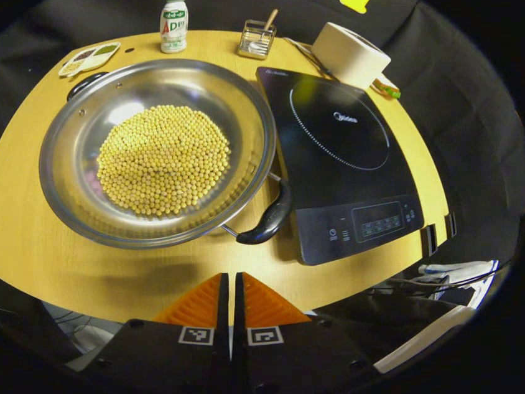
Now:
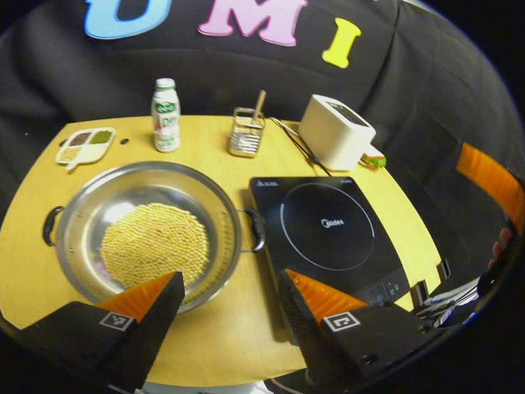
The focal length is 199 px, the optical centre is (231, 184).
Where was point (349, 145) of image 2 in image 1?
[363, 65]
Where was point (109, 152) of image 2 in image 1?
[113, 58]
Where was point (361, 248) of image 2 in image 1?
[376, 152]
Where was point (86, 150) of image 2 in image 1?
[89, 61]
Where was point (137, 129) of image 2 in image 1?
[144, 41]
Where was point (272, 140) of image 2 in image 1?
[283, 52]
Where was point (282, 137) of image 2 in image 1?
[293, 51]
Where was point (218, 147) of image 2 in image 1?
[226, 50]
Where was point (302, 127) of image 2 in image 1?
[314, 48]
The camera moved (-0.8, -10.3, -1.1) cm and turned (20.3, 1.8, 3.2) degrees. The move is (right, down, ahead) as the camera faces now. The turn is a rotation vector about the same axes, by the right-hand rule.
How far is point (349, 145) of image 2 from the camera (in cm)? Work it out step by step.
In image 1: (363, 65)
Lens distortion: too large to triangulate
Depth by eye ≈ 42.7 cm
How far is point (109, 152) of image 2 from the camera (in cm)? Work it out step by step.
In image 1: (113, 58)
Lens distortion: too large to triangulate
Depth by eye ≈ 46.1 cm
